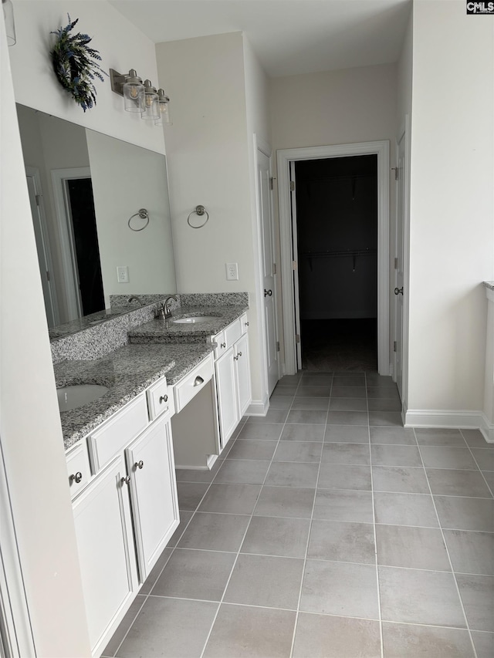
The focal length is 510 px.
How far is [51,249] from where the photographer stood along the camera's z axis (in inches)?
90.7

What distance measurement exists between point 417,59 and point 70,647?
3400mm

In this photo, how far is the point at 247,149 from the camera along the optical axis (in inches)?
141

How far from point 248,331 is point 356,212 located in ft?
13.0

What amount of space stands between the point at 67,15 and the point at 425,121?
2.11 m

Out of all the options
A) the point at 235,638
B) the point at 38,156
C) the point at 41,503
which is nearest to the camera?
the point at 41,503

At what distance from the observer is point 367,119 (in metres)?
4.34

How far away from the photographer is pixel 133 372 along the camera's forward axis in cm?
207

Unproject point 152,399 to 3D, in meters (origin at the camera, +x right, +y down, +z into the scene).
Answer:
(-0.37, 0.27, 1.99)

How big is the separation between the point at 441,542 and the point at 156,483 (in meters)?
1.29

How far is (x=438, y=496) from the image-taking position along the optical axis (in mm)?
2635

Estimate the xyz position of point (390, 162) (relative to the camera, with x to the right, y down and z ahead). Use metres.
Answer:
(1.23, -1.43, 4.36)

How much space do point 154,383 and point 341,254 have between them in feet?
18.7

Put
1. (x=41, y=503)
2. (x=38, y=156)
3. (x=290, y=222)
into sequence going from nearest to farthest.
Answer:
(x=41, y=503) → (x=38, y=156) → (x=290, y=222)

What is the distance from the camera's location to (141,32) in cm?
331

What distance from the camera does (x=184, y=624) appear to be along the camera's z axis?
186cm

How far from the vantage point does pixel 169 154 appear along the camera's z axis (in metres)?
3.70

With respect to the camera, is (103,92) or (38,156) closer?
(38,156)

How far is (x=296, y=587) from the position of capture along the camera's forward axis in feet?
6.61

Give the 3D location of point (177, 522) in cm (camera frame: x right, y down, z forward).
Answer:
(-31, 85, 223)

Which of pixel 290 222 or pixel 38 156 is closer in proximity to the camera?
pixel 38 156

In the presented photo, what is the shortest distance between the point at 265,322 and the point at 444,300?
55.3 inches

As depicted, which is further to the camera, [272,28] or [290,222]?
[290,222]
